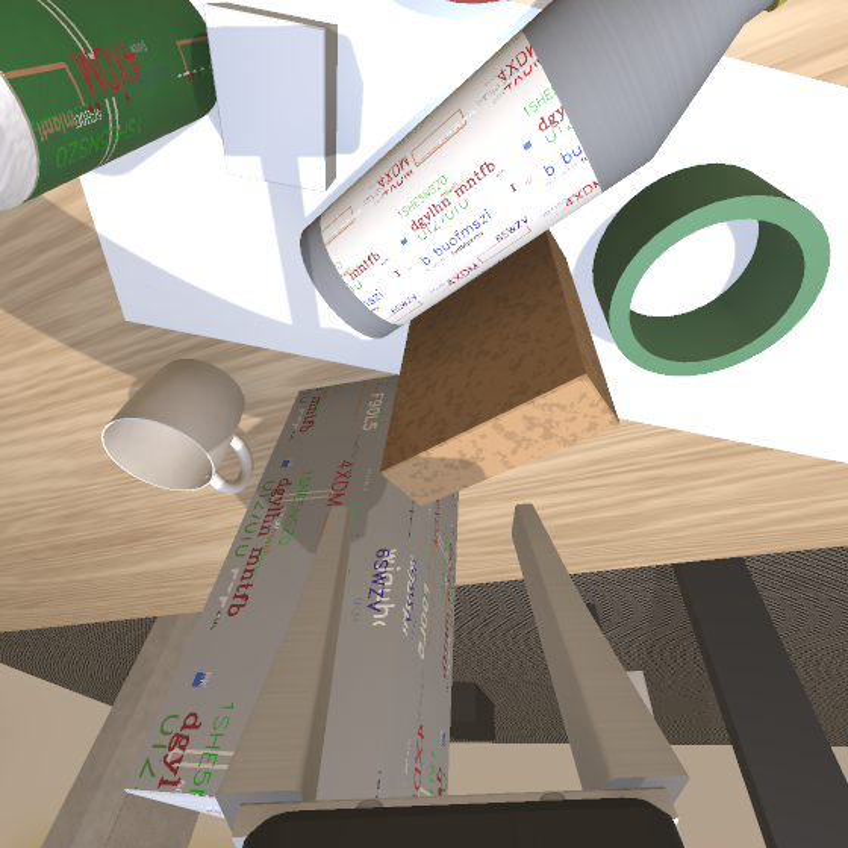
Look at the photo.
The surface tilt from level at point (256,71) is 0°.
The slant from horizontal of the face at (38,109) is 90°.
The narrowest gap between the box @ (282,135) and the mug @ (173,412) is 15 centimetres.
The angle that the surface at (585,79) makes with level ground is 23°.
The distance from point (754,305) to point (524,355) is 16 centimetres.
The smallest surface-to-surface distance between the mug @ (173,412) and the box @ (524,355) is 15 centimetres.
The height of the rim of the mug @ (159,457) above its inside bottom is 7 centimetres.
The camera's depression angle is 46°.
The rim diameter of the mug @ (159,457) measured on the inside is 7 centimetres.
